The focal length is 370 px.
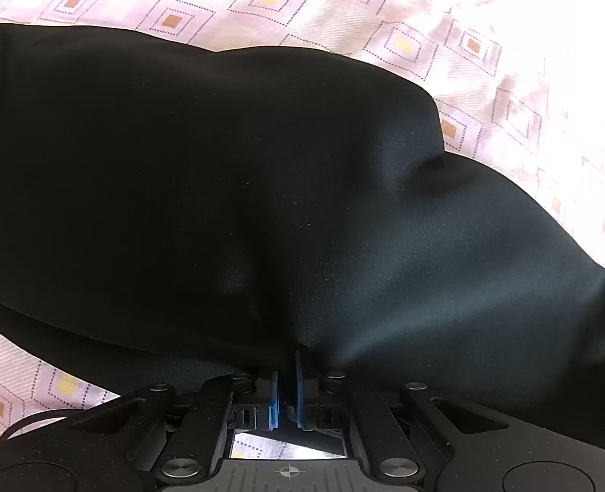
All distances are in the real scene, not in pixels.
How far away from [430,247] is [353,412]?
3.40 inches

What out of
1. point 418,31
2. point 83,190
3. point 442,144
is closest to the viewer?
point 83,190

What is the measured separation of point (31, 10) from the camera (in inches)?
6.53

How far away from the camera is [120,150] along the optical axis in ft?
0.450

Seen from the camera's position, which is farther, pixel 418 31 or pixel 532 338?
pixel 418 31

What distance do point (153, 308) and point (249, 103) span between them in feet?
0.297

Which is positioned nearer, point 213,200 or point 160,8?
point 213,200

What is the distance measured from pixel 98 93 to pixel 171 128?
0.144ft

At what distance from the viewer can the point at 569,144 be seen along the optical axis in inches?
8.33

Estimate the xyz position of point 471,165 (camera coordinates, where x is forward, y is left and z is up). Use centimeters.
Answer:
(15.9, -8.0, 3.9)

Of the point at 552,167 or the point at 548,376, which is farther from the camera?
the point at 552,167

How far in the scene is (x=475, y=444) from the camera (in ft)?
0.199

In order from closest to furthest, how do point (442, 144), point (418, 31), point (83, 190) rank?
point (83, 190) → point (442, 144) → point (418, 31)

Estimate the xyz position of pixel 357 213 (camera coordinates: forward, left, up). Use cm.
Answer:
(14.0, -2.1, 1.2)

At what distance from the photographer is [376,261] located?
0.452 ft

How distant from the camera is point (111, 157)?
0.137 metres

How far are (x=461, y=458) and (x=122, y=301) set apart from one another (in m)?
0.128

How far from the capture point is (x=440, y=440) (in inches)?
2.59

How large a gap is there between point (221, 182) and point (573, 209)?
0.225m

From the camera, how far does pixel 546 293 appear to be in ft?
0.532

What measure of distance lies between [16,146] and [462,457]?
0.673 ft

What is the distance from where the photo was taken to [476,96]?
0.654 ft

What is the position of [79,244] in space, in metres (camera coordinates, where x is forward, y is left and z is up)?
(0.132, 0.091, 0.002)
